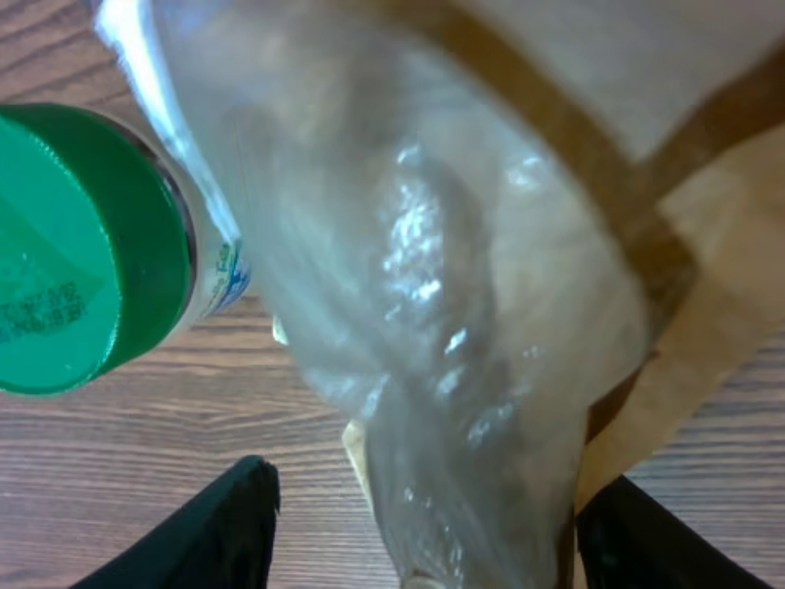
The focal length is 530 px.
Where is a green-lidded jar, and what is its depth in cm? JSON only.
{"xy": [41, 246], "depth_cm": 11.2}
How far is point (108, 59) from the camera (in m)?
0.184
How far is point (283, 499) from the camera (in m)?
0.227
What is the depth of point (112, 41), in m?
0.182
